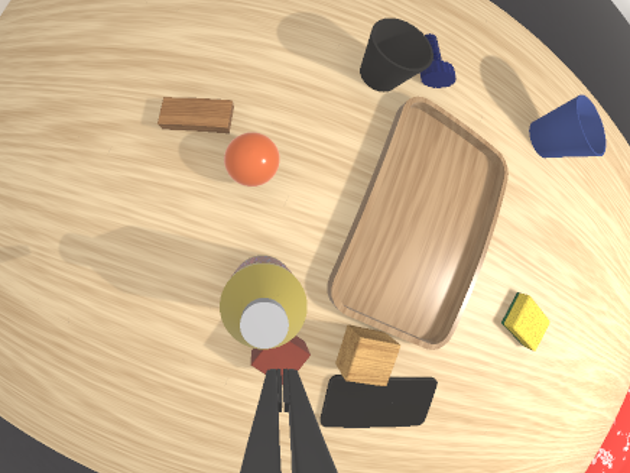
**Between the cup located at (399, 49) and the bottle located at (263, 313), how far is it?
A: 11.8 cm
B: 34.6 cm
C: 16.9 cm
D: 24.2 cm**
B: 34.6 cm

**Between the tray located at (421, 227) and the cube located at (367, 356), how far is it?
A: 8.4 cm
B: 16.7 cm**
B: 16.7 cm

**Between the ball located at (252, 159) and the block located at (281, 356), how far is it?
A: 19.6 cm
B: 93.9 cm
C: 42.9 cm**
A: 19.6 cm

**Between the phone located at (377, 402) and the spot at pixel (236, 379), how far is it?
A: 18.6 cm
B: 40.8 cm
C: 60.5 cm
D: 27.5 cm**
A: 18.6 cm

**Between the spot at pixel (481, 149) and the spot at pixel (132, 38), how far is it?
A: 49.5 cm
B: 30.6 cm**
A: 49.5 cm

